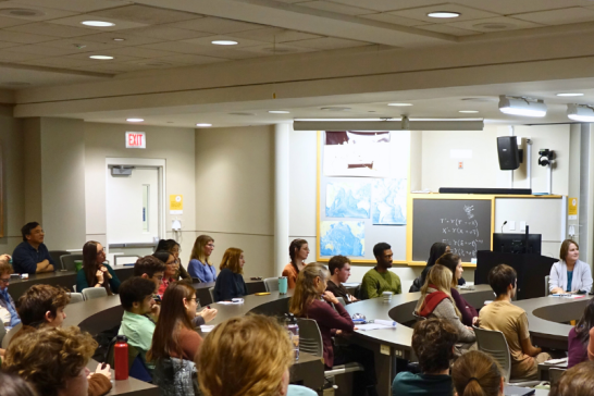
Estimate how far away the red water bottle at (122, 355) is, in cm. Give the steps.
Opposite edges: (120, 334), (122, 380)
Actual size ≈ 23.9 cm
Apparent size = √((122 − 120)² + (380 − 334)²) = 46 px
Focal length ≈ 860 px
Distance = focal length × actual size / apparent size = 860 × 23.9 / 46 = 446.8 cm
